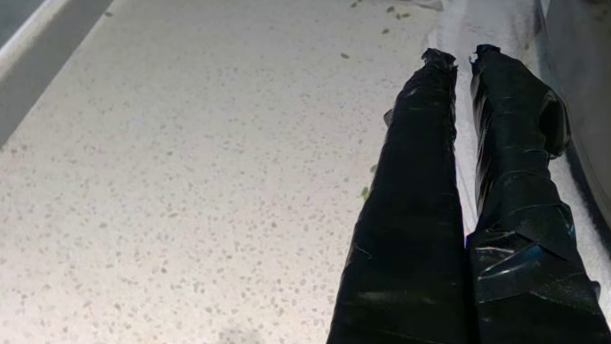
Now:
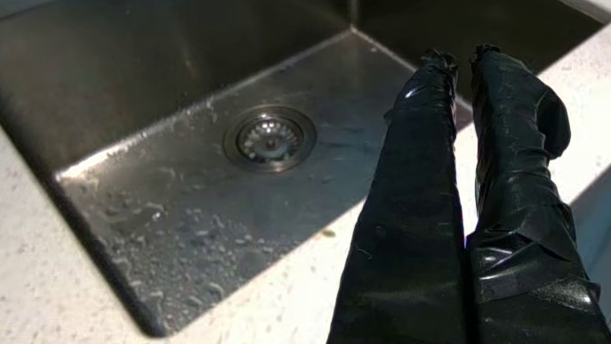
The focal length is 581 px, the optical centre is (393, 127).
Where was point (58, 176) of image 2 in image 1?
out of view
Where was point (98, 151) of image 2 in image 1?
out of view
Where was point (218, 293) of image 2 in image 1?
out of view
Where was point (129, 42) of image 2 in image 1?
out of view
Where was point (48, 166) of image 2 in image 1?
out of view
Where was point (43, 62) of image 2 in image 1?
out of view
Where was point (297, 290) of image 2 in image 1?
out of view
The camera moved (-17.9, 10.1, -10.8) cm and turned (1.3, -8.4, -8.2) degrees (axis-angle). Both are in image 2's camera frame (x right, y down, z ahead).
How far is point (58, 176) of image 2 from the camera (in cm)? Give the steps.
In image 1: out of view, so can't triangulate
Depth ≈ 63.6 cm
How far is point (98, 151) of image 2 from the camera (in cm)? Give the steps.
In image 1: out of view, so can't triangulate
Depth ≈ 66.4 cm
